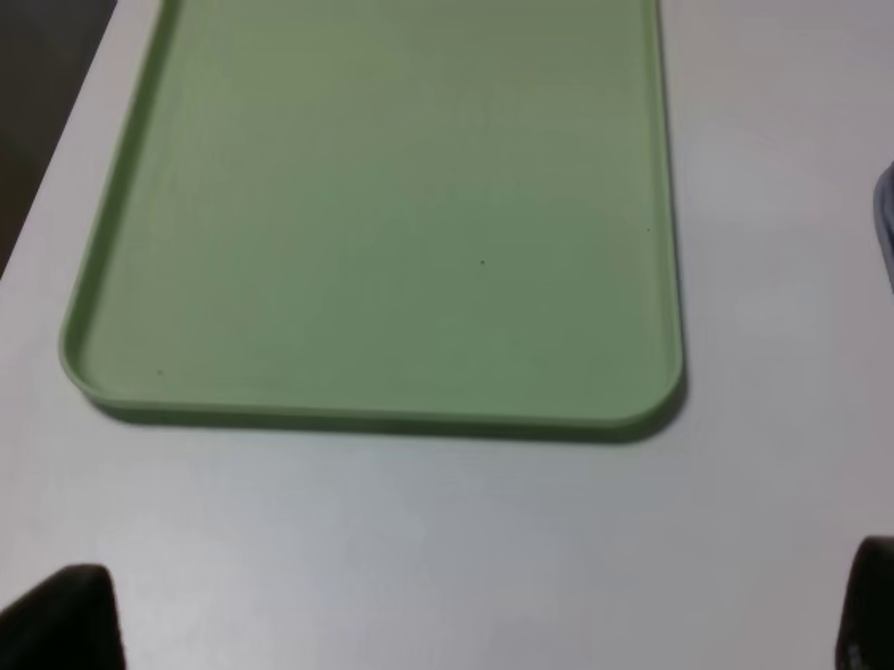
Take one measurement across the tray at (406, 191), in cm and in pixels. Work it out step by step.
True size: about 25.9 cm
Edges: (97, 219), (672, 219)
Size in the image = 672 - 97 = 575 px
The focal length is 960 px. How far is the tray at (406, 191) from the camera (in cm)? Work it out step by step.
Distance = focal length * true size / size in the image = 960 * 25.9 / 575 = 43.2 cm
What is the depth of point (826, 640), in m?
0.345
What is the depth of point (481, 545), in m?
0.363
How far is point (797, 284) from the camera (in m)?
0.425
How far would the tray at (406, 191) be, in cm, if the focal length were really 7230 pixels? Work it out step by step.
Distance = focal length * true size / size in the image = 7230 * 25.9 / 575 = 325.7 cm
